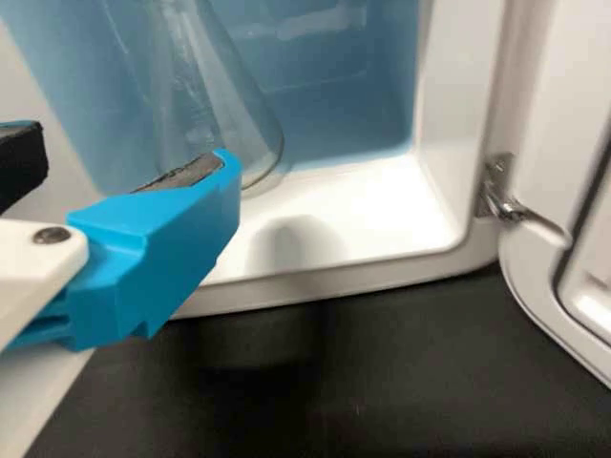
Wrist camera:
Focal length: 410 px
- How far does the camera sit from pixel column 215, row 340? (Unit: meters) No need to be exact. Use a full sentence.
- The depth of pixel column 215, row 340 is 0.20 m.
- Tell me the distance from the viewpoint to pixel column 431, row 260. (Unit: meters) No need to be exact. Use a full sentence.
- The camera is separated from pixel column 431, row 260 by 0.20 m.
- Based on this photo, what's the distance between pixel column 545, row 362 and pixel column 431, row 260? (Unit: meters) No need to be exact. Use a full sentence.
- Pixel column 545, row 362 and pixel column 431, row 260 are 0.06 m apart.
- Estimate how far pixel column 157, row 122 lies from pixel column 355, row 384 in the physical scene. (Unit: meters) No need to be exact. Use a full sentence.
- A string stretched from pixel column 355, row 384 to pixel column 157, row 122 would measure 0.21 m.
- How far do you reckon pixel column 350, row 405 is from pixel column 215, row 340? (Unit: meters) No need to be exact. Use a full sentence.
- The segment joining pixel column 350, row 405 and pixel column 215, row 340 has a length of 0.07 m.
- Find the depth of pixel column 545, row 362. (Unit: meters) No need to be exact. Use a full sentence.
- In this image, the depth of pixel column 545, row 362 is roughly 0.17 m.
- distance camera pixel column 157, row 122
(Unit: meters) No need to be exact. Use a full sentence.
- Pixel column 157, row 122 has a depth from the camera of 0.28 m.
